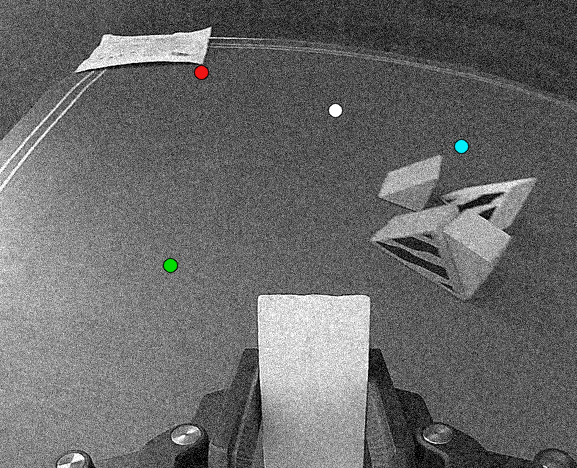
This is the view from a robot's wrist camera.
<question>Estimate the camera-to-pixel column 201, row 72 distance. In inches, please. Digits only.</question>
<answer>14.4</answer>
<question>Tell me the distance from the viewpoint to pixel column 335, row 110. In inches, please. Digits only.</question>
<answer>12.6</answer>
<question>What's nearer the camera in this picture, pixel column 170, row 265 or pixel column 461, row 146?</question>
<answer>pixel column 170, row 265</answer>
